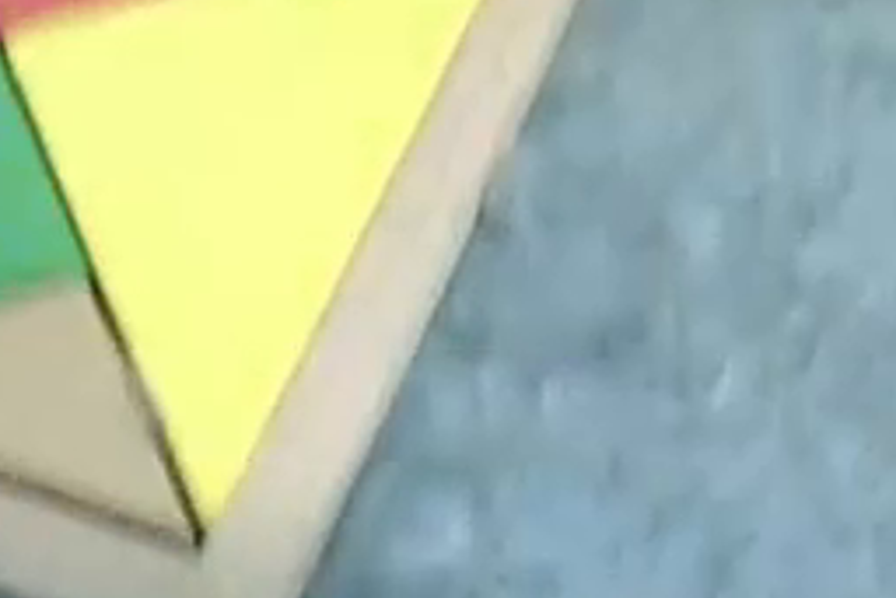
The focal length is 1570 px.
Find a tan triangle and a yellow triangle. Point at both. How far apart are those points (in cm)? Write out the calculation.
Tan triangle: pixel (15, 386), depth: about 17.1 cm
Yellow triangle: pixel (232, 110), depth: about 18.9 cm
Difference in the image plane: about 3.8 cm
Depth difference = 18.9 - 17.1 = 1.8 cm
Straight-line distance = sqrt(difference in the image plane^2 + depth difference^2) = sqrt(3.8^2 + 1.8^2) = 4.2 cm
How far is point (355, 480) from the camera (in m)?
0.18
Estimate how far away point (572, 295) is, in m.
0.20
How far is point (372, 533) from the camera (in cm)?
17.8
